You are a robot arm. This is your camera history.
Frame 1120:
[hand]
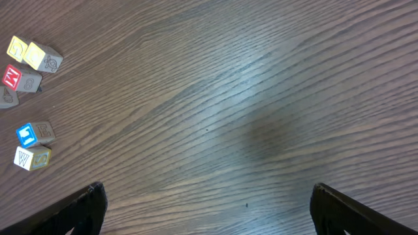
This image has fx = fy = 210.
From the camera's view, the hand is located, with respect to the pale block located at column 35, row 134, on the right.
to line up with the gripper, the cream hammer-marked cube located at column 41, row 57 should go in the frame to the right.
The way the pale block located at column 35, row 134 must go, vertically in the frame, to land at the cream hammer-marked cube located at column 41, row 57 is up.
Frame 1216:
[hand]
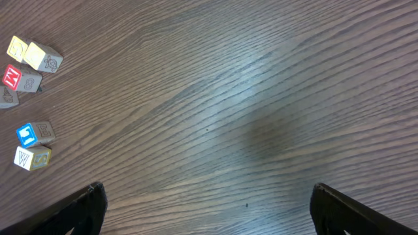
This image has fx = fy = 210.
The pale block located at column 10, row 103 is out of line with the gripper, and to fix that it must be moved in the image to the right.
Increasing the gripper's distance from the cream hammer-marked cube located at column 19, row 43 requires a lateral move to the right.
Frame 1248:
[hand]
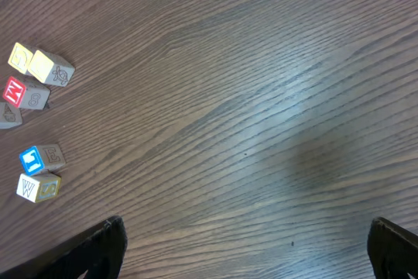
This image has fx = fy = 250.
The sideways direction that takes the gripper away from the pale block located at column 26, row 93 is right.
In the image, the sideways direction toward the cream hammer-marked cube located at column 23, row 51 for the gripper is left.
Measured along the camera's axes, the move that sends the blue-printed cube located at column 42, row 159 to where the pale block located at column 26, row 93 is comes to 2 cm to the left, 8 cm up and 0 cm forward.
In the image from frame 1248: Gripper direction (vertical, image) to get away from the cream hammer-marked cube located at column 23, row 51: down.
